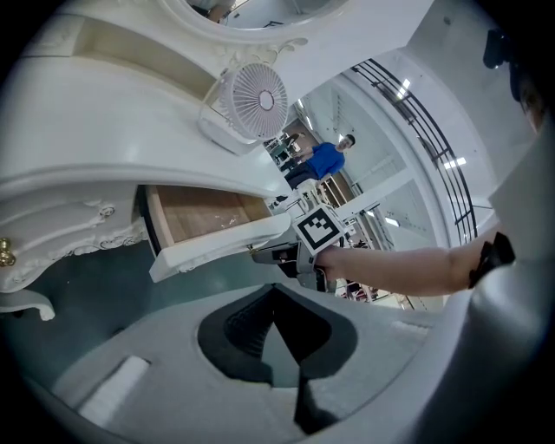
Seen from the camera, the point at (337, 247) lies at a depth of 21.1 centimetres.
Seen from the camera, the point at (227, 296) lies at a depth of 8.1 centimetres.
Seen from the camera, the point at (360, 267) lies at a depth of 17.6 centimetres.
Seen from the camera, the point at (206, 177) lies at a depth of 17.0 centimetres.
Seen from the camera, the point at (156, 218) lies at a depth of 14.1 centimetres.
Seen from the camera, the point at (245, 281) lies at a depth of 30.3 centimetres.
